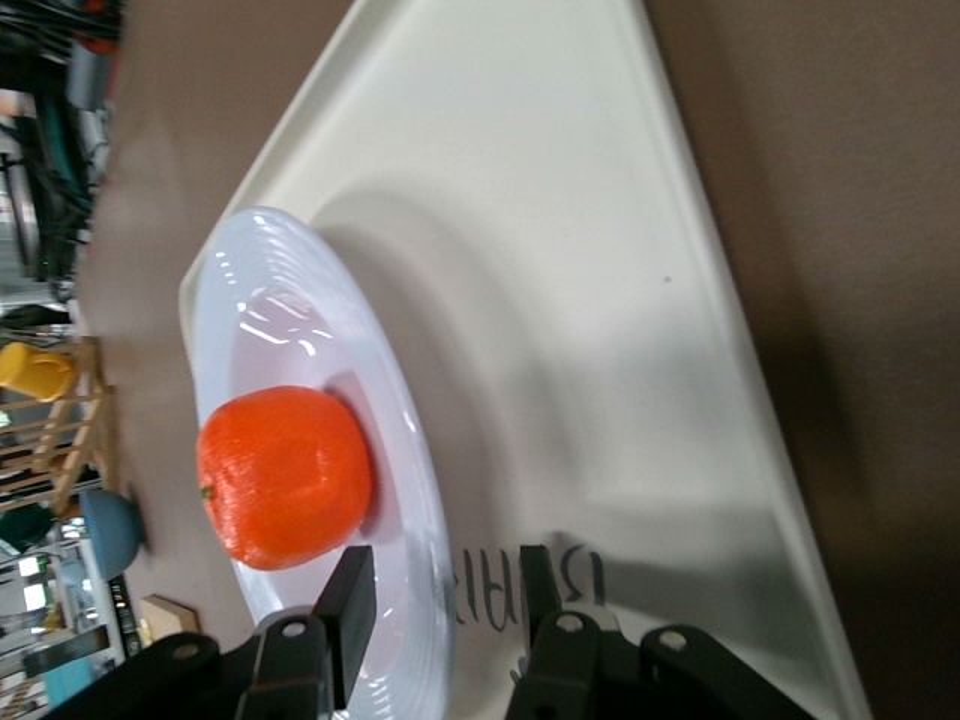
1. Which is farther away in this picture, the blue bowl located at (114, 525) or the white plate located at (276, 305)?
Of the blue bowl located at (114, 525) and the white plate located at (276, 305), the one with the larger depth is the blue bowl.
